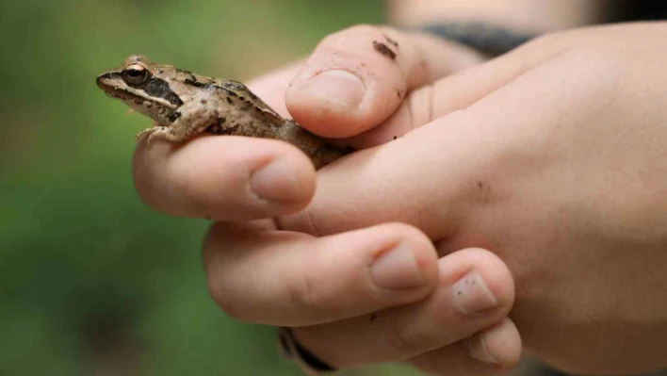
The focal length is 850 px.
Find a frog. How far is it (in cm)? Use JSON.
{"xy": [203, 107], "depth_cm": 20.0}
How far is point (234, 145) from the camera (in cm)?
18.0
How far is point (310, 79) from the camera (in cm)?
19.8
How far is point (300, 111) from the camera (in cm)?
19.3
